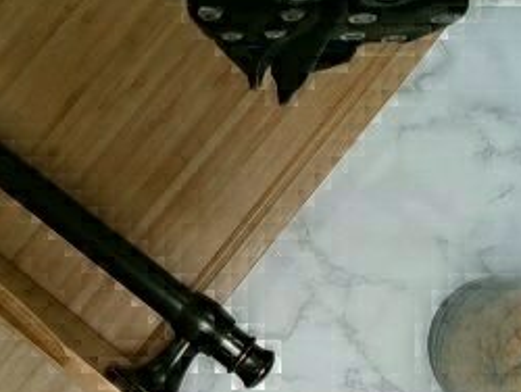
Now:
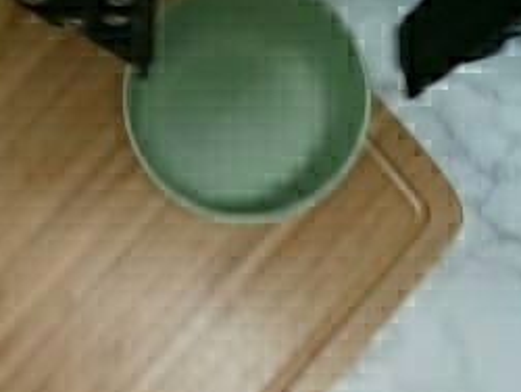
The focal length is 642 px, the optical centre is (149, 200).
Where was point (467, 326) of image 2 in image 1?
[504, 45]
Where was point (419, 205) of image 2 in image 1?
out of view
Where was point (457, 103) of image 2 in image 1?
out of view
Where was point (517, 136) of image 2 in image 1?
out of view
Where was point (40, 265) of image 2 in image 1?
[163, 18]
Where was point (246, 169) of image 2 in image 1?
out of view
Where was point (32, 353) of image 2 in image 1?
[162, 82]
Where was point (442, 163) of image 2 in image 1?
out of view
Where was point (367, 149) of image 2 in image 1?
out of view
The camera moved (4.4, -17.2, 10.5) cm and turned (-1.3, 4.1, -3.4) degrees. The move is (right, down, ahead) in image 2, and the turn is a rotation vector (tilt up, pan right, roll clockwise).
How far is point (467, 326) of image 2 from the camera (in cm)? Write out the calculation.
Same point in image 1: (504, 45)
Lens distortion: small
Corrected for the turn = (504, 45) rotated by (1.3, -4.1, 3.4) degrees = (456, 55)
Disparity in y = 55 − 326 = -271 px
Pixels from centre = 55 − 200 = -145 px
Depth = (focal length × move down − pixels from centre × move ahead) ÷ disparity = (642 × (-17.2) − (-145) × 10.5) ÷ (-271) = (-11042.4 − (-1522.5)) ÷ (-271) = -9519.9 ÷ (-271) = 35.1 cm
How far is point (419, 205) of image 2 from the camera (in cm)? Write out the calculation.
Same point in image 1: out of view, so can't triangulate
Depth ≈ 34.7 cm
